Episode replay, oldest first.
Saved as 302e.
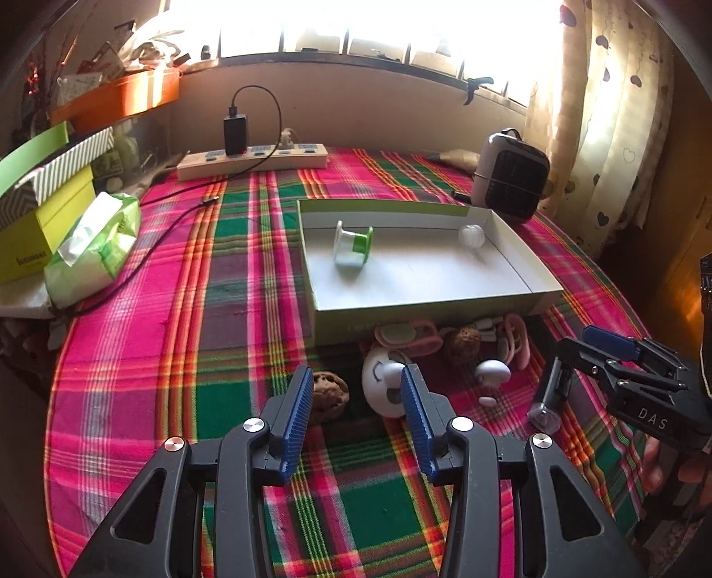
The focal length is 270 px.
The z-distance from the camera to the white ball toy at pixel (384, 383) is 5.8 in.
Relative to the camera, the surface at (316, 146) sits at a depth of 16.7 in.
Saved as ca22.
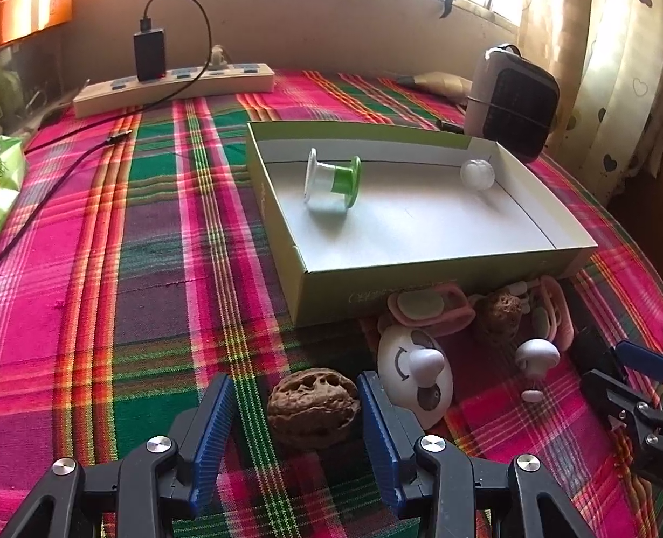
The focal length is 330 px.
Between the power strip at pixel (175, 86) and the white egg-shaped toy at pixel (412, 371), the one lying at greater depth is the power strip.
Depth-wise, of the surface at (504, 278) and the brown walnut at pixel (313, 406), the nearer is the brown walnut at pixel (313, 406).
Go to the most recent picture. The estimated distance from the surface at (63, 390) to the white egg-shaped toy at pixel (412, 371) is 5.7 in.
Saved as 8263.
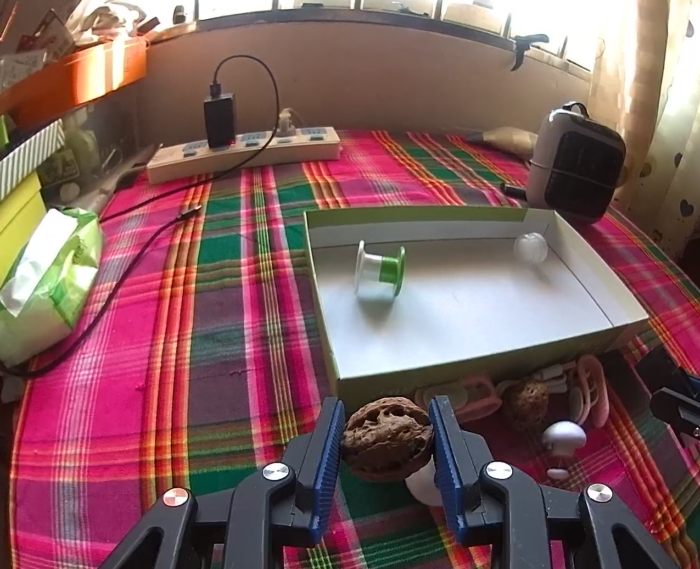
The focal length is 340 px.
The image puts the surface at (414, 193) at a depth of 13.8 in.
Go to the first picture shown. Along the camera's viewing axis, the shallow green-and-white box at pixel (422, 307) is 6.8 in out.
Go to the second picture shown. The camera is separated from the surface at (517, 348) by 5.8 in.
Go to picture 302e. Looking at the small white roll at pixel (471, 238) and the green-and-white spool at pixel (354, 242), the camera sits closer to the green-and-white spool.
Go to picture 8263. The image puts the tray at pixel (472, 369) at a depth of 6.2 in.
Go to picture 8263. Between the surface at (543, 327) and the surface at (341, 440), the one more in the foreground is the surface at (341, 440).
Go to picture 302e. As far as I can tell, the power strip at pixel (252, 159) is 14.4 in from the camera.
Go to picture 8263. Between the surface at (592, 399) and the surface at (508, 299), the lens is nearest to the surface at (592, 399).
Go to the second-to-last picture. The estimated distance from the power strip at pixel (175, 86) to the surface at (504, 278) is 15.0 in.
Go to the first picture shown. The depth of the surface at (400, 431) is 5.9 in.
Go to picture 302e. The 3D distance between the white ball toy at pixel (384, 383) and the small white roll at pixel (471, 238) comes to 8.2 in.
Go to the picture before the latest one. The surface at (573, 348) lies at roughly 6.5 in from the camera.
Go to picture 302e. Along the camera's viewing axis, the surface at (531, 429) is 6.0 in out.
